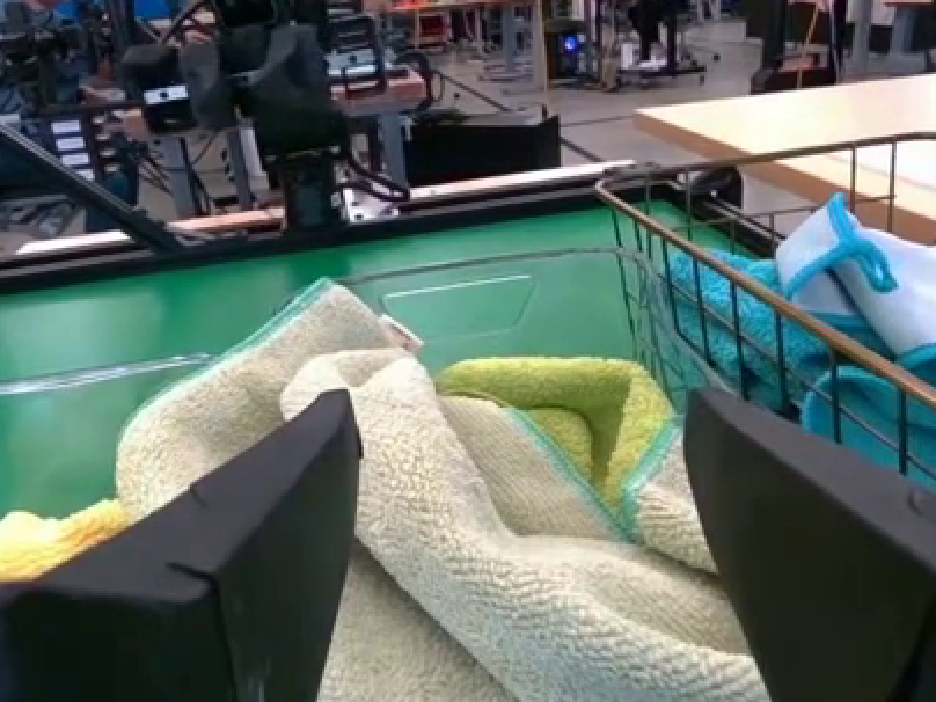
<question>Estimate the left/right move needed to align the gripper with the towel at column 524, row 622. Answer in centimetres. Return JSON. Use signs: + is left.</question>
<answer>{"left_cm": -0.6}</answer>
<question>Along the gripper's pointing direction, would the towel at column 524, row 622 lie beyond a 4 cm advance? Return JSON.</question>
<answer>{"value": false}</answer>
<question>Seen from my wrist camera, is the towel at column 524, row 622 above or below my line, and how far in centimetres? Return JSON. Positive means down.</question>
<answer>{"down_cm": 5.8}</answer>
